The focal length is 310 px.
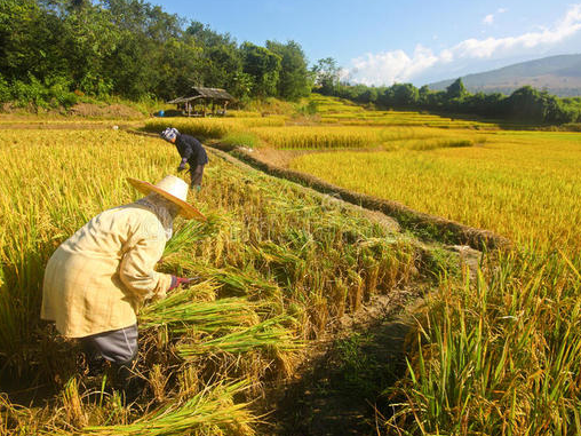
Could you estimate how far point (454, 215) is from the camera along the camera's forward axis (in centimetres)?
471

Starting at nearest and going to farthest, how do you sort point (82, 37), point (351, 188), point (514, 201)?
point (514, 201)
point (351, 188)
point (82, 37)

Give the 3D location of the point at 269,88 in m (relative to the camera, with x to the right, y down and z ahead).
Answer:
(-2.80, -16.69, 39.28)

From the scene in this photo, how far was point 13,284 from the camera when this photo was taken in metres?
1.75

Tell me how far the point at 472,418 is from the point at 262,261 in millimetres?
1863

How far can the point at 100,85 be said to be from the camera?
82.9 ft

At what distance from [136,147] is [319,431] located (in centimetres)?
830

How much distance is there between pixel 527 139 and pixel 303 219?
2426 centimetres

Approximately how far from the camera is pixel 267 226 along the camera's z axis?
11.1 ft

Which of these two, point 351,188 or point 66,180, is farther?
point 351,188

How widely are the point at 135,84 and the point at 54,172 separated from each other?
29725mm

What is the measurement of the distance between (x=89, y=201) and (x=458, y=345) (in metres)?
2.63

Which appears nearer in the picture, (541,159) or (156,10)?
(541,159)

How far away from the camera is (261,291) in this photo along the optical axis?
2.33 metres

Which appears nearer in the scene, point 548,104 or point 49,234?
point 49,234

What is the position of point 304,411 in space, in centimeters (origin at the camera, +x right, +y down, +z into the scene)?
(8, 108, 171)

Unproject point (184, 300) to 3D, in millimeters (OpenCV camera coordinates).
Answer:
(-702, 544, 1989)

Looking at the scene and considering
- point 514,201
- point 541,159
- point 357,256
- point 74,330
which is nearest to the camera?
point 74,330

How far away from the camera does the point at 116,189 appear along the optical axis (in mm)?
2771

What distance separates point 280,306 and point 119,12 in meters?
56.0

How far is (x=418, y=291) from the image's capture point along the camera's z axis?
2923 millimetres

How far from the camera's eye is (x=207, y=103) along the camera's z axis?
27524mm

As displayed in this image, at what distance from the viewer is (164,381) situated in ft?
5.61
